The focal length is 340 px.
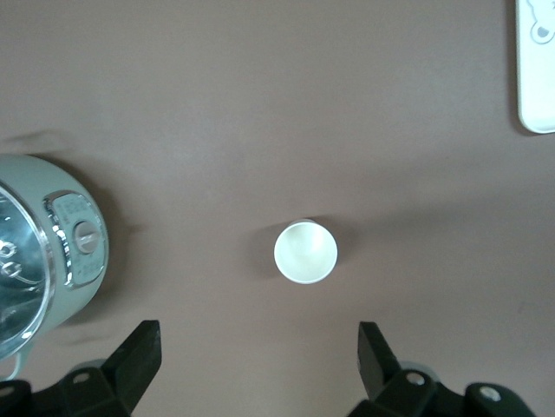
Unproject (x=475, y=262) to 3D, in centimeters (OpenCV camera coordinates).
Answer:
(28.9, 7.4, 49.3)

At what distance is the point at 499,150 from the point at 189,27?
462 mm

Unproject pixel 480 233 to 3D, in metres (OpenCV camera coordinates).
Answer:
(0.292, 0.030, 0.486)

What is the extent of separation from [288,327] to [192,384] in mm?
183

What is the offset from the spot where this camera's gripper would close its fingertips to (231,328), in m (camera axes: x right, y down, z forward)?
(-0.066, 0.117, 0.353)

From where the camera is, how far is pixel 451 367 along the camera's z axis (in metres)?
0.519

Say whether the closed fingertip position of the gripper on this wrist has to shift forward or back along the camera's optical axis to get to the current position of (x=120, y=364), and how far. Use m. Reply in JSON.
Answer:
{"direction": "back", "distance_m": 0.048}

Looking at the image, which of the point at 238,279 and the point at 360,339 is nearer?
the point at 360,339

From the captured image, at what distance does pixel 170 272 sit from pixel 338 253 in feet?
0.832

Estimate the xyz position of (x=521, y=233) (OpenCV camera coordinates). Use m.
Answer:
(0.351, 0.030, 0.485)

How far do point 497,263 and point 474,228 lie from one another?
66 millimetres

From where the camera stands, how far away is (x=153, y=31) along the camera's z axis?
1.488 ft

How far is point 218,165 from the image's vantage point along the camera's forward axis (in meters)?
0.480

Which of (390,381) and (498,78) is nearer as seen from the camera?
(390,381)

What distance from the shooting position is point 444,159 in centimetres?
47.2

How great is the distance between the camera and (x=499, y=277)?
1.627ft

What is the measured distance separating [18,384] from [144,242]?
414 millimetres

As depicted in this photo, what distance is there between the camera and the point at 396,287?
0.502 meters

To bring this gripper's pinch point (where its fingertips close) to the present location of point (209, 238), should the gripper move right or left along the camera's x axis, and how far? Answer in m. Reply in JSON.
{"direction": "left", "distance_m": 0.094}

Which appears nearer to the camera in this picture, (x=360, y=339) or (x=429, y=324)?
(x=360, y=339)

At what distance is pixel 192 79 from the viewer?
1.516 feet

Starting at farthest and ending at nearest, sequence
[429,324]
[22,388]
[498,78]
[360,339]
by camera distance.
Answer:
[429,324] > [498,78] > [360,339] > [22,388]

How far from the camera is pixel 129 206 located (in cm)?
49.2

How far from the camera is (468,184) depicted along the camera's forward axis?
0.476m

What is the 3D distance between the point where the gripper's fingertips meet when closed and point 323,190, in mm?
339

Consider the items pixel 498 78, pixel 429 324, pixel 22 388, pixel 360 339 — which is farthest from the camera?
pixel 429 324

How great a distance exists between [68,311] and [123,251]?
0.107 meters
